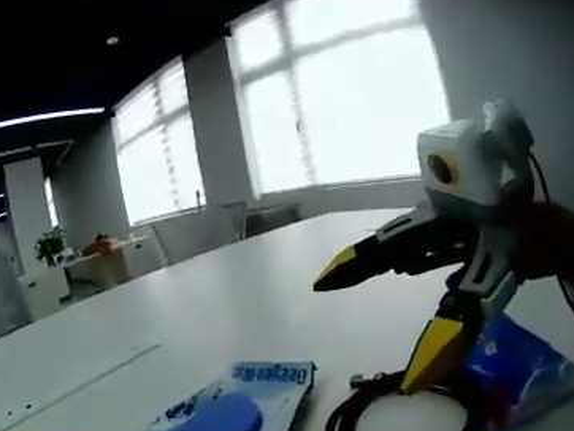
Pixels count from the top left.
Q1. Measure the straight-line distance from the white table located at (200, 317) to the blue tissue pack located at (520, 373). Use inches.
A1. About 19.9 in.

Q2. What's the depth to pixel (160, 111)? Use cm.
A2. About 374.5 cm.

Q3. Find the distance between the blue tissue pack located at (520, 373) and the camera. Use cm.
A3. About 19.0 cm.

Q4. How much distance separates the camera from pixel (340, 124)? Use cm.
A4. About 250.8 cm.

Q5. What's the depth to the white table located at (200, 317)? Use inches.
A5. About 22.1 in.

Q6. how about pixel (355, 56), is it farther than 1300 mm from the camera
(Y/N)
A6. Y.

